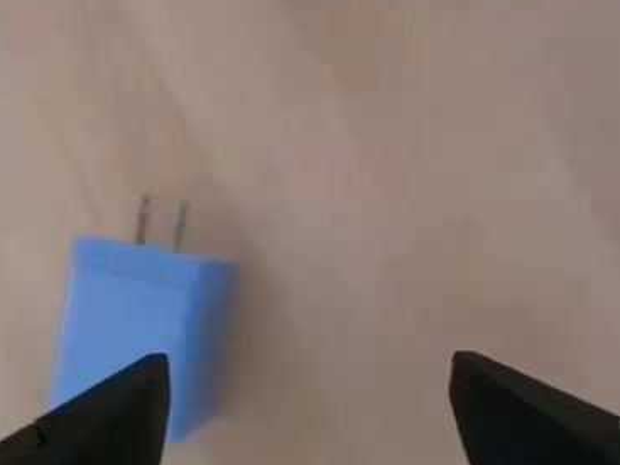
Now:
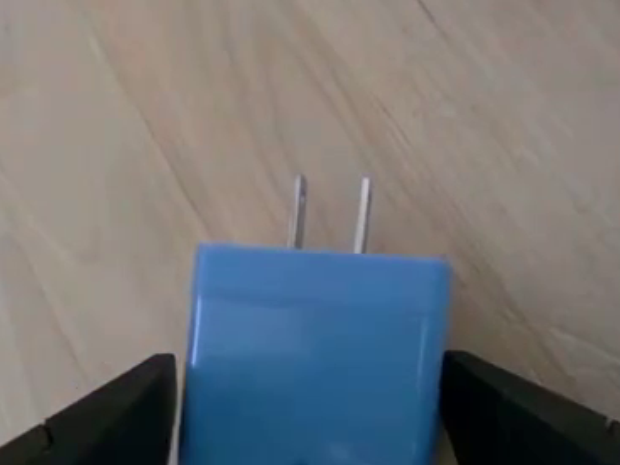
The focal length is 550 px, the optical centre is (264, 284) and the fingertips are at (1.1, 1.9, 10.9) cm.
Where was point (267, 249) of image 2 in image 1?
[121, 242]
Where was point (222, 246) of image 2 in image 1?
[92, 238]
